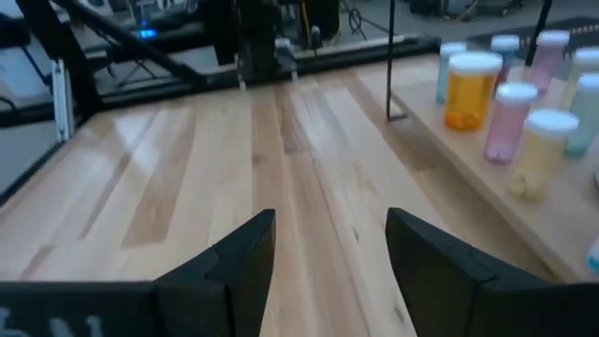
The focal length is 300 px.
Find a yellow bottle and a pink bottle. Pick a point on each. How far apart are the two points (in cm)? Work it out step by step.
Yellow bottle: pixel (474, 65), depth ≈ 26.8 cm
Pink bottle: pixel (517, 94), depth ≈ 22.5 cm
Difference across the image ≈ 3.7 cm
Depth difference = 26.8 − 22.5 = 4.3 cm
Total distance = √(difference across the image² + depth difference²) = √(3.7² + 4.3²) = 5.7 cm
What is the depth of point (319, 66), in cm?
64.2
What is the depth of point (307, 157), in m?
0.386
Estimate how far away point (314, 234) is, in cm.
28.0
